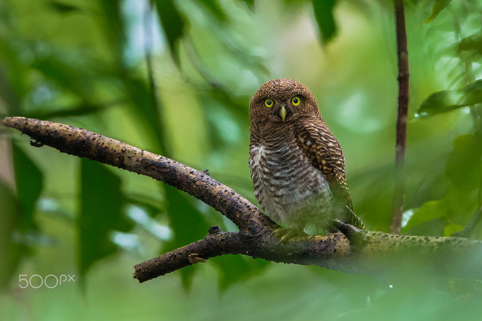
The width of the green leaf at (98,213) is 7 cm.
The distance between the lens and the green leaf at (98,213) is 53 cm.
